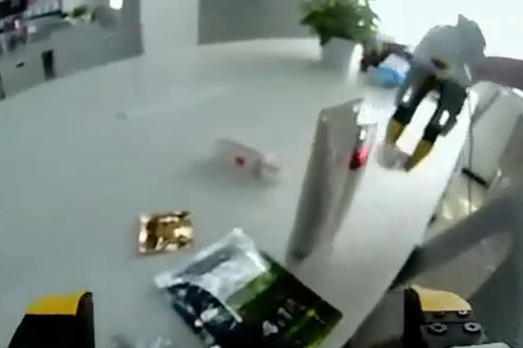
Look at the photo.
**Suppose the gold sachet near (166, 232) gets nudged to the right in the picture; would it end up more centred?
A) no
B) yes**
B

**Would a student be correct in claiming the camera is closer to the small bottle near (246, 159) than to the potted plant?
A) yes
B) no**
A

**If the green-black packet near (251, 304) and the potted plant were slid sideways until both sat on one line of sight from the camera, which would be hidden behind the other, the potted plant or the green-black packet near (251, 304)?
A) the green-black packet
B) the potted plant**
B

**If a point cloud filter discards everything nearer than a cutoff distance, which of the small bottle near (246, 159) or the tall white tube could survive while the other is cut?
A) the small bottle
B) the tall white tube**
A

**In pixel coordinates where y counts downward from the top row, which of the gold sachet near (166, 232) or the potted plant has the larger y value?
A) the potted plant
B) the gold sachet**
B

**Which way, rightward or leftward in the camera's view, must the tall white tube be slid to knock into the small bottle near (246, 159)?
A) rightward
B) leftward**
B

